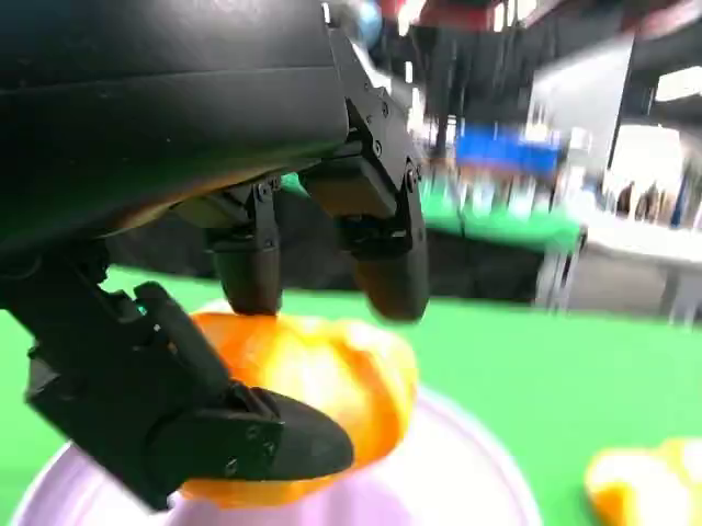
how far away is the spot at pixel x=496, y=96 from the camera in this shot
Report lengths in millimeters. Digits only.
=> 2351
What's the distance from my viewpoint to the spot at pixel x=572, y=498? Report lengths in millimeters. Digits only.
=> 220
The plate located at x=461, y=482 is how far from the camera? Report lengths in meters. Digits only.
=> 0.210
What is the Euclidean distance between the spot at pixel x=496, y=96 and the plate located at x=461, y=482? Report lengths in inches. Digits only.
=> 97.6
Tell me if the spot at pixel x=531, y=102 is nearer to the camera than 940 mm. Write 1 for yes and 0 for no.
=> 0
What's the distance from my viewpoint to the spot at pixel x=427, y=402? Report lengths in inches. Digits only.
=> 9.9
